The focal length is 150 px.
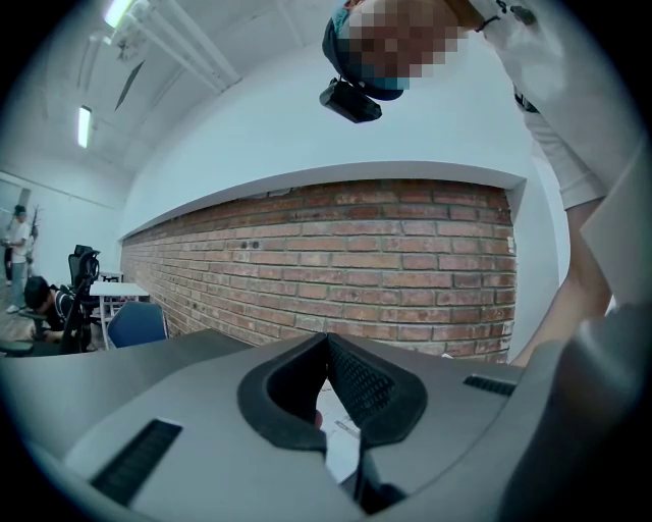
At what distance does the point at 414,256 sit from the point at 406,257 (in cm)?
2.5

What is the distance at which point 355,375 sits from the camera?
0.07 metres

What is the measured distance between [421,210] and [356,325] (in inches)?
18.03

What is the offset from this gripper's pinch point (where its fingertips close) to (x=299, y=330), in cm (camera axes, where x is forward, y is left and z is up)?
(42.2, 10.8, -21.0)

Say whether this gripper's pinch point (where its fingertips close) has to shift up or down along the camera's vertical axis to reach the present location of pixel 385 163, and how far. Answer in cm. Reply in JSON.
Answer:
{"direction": "up", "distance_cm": 34.2}

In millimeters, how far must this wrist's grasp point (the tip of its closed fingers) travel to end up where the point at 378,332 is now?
431

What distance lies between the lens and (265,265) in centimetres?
61.0

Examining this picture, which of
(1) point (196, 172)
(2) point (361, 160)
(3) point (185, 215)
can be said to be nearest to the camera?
(2) point (361, 160)

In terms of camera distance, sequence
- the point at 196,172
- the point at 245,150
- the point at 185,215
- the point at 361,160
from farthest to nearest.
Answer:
1. the point at 185,215
2. the point at 196,172
3. the point at 245,150
4. the point at 361,160

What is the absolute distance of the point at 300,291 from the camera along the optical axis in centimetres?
55.3

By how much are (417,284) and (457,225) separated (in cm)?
26.2

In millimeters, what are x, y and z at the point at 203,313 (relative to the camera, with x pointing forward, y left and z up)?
(692, 678, -300)

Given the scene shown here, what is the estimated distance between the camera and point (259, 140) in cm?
55.4

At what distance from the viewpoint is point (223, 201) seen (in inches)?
26.74

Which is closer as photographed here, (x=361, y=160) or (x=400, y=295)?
(x=361, y=160)

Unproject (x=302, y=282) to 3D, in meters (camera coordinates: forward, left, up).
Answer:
(0.557, 0.089, -0.087)

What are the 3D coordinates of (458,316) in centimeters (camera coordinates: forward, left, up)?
(40.0, -44.0, -19.0)

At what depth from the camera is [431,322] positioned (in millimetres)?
423

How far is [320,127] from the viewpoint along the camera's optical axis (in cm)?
47.3

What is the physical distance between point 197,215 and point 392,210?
1.13 meters

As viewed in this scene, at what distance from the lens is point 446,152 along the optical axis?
345 millimetres

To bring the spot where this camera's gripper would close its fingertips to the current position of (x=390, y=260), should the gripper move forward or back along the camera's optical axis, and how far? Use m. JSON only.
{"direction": "forward", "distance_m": 0.376}

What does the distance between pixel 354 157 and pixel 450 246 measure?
0.43 m

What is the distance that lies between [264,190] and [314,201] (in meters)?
0.23

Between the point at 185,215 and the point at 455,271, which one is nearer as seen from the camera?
the point at 455,271

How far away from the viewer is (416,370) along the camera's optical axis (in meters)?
0.05
